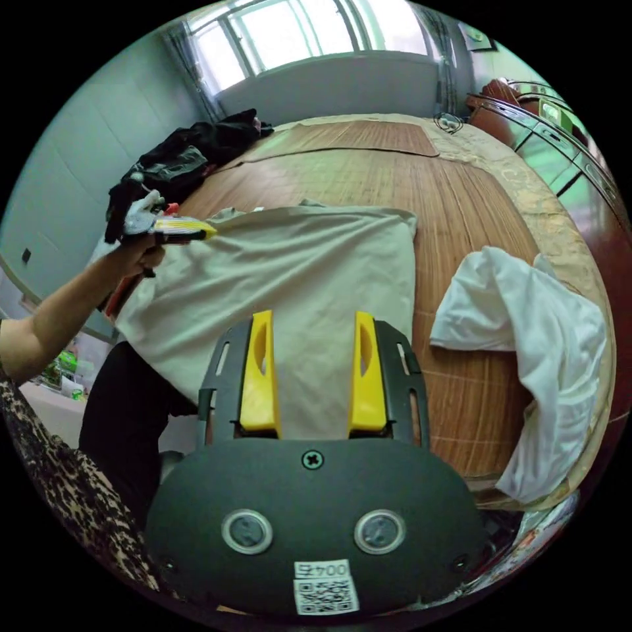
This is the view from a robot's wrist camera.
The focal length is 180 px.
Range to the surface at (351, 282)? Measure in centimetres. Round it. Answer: 24 cm
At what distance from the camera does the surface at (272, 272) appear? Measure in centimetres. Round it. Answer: 29 cm
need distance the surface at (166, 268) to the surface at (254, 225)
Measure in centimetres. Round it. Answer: 26 cm
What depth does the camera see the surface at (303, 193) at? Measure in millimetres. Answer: 378 mm
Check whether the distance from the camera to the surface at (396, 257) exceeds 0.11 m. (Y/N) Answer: Y
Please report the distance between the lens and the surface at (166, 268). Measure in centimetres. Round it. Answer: 36 cm
